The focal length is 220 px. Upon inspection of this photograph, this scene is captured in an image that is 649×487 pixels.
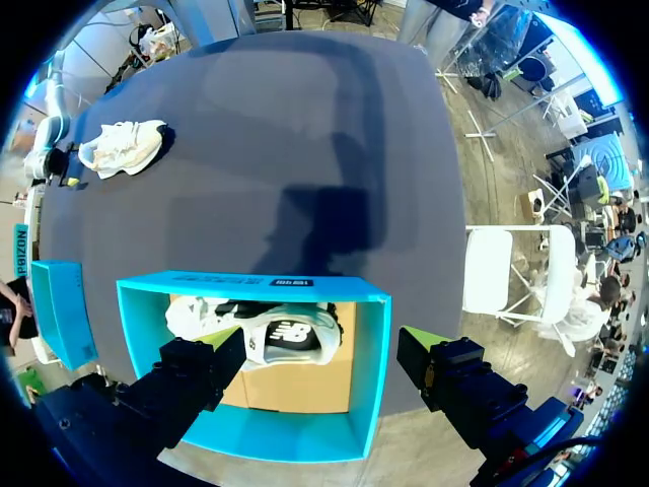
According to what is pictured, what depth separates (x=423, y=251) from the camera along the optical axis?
36.9cm

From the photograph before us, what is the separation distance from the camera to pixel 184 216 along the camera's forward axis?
340 mm

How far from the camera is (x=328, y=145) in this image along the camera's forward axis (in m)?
0.358

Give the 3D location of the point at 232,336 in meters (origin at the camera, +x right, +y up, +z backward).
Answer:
(-0.045, -0.043, -0.093)

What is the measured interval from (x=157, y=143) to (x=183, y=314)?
13.06 inches

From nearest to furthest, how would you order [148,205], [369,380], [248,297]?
1. [248,297]
2. [369,380]
3. [148,205]

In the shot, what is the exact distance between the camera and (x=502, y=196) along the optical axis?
1.222 meters

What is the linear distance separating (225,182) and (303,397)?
0.434 m

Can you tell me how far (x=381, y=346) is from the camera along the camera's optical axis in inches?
8.69

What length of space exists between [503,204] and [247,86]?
5.953 ft

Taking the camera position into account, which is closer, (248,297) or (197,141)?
(248,297)

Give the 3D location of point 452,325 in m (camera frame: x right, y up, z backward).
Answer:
(0.276, -0.163, -0.375)

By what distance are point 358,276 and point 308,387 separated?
0.235 meters

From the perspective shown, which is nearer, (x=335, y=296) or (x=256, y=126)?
(x=335, y=296)

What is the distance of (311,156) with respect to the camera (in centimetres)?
35.6

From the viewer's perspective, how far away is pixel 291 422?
0.314 m

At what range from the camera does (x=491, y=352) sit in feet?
4.051

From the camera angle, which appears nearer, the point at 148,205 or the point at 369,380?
the point at 369,380

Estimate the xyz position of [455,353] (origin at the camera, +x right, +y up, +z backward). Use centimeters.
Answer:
(5.0, -3.9, -6.2)

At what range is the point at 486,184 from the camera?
1208mm

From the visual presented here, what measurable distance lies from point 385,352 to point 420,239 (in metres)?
0.229

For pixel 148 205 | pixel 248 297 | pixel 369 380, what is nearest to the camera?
pixel 248 297

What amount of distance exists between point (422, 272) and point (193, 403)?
39.4 cm
